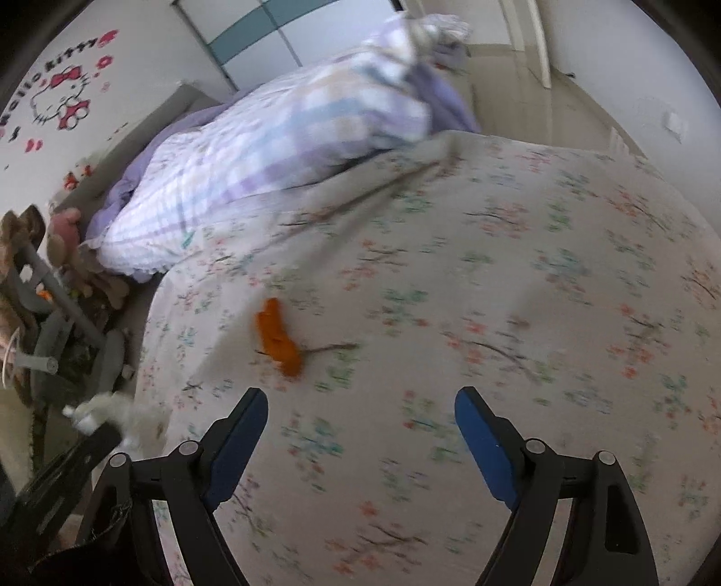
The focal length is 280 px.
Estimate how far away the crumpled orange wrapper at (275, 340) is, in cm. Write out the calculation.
True span ≈ 2.3 cm
Opposite edges: (261, 347), (289, 334)
Span in pixels = √((289 − 261)² + (347 − 334)²) = 31 px
Distance = focal length × true span / span in pixels = 280 × 2.3 / 31 = 20.8 cm
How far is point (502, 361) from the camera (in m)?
0.151
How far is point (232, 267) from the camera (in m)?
0.299
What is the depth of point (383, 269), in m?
0.211
